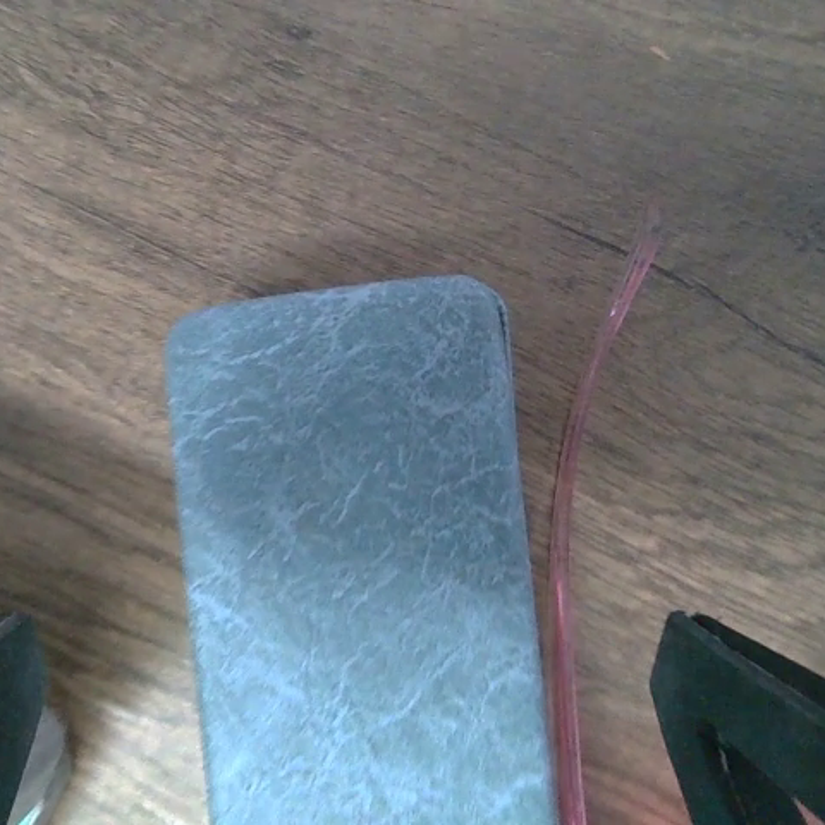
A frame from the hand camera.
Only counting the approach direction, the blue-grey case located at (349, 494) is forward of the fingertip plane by 0.035 meters.
